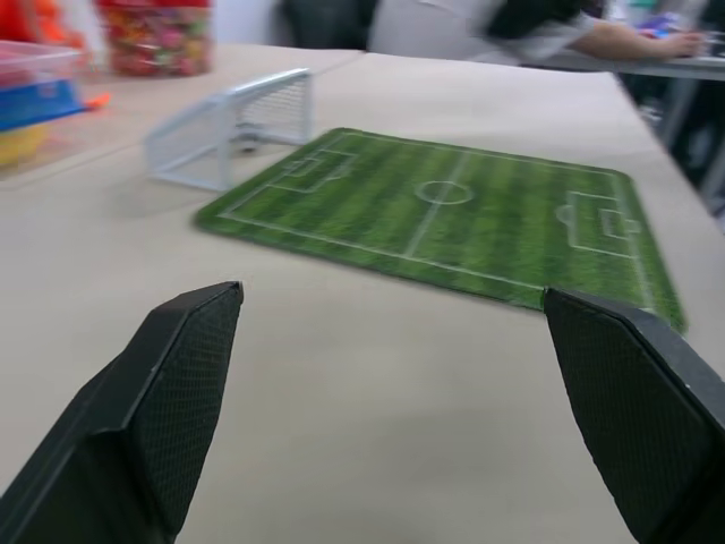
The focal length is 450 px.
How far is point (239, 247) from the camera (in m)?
0.22
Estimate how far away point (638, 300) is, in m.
0.19
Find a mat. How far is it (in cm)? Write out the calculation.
Location: (453, 210)
Edges: (241, 185), (661, 254)
Size in the image = √((661 − 241)² + (254 − 185)²) = 426 px
Actual size ≈ 23.4 cm
Depth = focal length × actual size / size in the image = 450 × 23.4 / 426 = 24.7 cm
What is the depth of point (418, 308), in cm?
18.1
